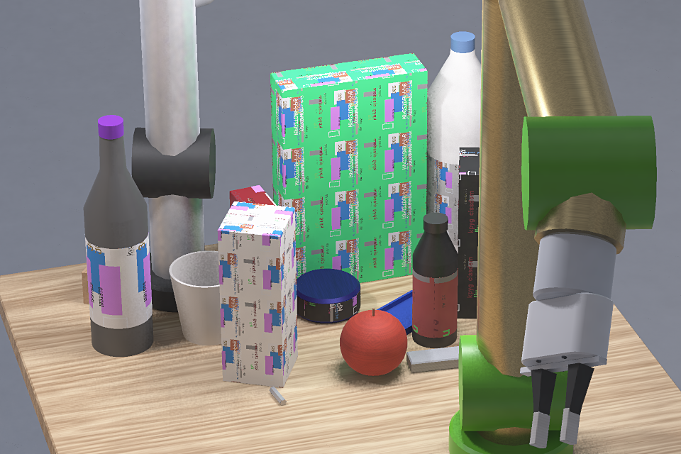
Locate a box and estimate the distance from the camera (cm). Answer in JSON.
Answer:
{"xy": [258, 294], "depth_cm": 314.7}

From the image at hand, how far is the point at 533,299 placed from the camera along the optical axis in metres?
2.94

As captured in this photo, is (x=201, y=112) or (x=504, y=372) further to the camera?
(x=201, y=112)

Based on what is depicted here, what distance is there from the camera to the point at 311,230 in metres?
3.36

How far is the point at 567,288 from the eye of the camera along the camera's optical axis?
2451 millimetres

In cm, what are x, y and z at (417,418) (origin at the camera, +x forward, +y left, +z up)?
(314.0, -9.0, -22.4)

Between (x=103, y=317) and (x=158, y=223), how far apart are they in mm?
155

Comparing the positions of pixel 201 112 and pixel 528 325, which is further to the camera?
pixel 201 112

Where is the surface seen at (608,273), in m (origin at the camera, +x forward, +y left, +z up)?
(2.472, -0.246, -0.043)

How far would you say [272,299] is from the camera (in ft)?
10.32

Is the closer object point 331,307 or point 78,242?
point 331,307

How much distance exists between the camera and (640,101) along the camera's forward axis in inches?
220.79

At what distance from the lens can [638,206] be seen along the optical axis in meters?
2.48

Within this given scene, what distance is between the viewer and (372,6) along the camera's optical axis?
19.848 feet

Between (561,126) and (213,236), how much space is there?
8.733 ft

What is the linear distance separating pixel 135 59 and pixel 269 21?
0.34 metres

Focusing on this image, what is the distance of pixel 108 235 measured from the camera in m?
3.19

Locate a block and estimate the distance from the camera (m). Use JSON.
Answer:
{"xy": [433, 359], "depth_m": 3.229}

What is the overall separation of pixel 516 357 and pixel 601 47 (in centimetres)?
295.2
